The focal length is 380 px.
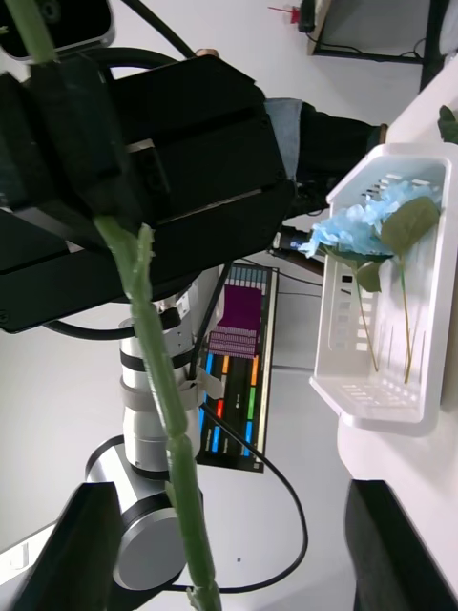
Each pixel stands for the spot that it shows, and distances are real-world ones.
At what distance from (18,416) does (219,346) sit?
1432 mm

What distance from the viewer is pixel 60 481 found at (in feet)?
7.830

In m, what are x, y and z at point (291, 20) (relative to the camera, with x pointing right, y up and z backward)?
(0.384, 1.632, -2.113)

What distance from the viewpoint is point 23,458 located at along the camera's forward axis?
237.7 centimetres

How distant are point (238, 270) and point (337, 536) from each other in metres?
1.852

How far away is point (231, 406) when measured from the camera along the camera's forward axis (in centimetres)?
187.1

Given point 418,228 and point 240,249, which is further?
point 418,228

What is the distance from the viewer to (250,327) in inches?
78.18

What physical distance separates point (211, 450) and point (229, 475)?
2.287ft

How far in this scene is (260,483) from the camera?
236.9cm

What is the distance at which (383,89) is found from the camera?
2179 mm

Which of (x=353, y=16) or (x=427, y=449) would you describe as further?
(x=353, y=16)

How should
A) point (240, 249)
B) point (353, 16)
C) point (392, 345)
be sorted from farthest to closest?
point (353, 16), point (392, 345), point (240, 249)

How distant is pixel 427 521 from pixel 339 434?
39.2 cm

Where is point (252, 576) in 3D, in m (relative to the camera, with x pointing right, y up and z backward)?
(0.184, -1.759, -2.422)

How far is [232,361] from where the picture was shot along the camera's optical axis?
76.02 inches

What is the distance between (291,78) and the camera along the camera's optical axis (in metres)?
2.166
